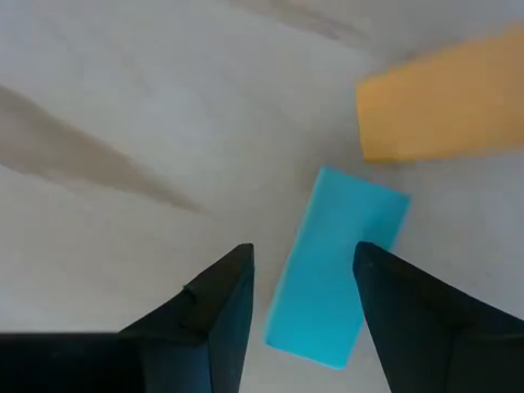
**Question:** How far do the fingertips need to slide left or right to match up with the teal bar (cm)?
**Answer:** Right: 0.6 centimeters.

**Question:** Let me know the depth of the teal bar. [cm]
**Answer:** 10.3 centimeters.

